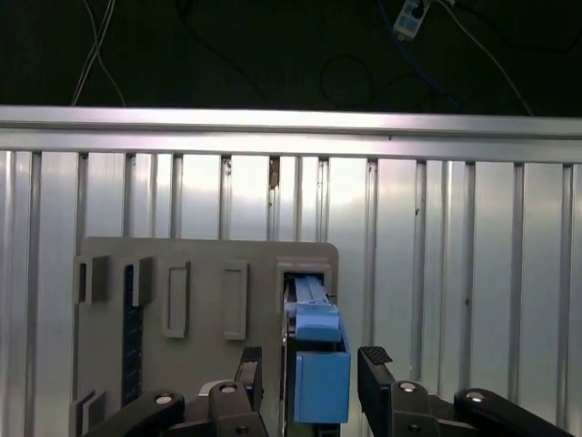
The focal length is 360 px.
Query: How far does the camera sit from point (x=365, y=43)?
[1] 626 millimeters
[2] 1121 millimeters
[3] 2009 millimeters
Result: 2
Query: Tell me the distance from the viewpoint to point (x=375, y=238).
[1] 129 millimeters
[2] 296 millimeters
[3] 196 millimeters
[4] 448 millimeters
Result: 2
Query: Is point (x=446, y=64) more distant from the camera than 2000 millimeters?
[1] Yes
[2] No
Result: 2
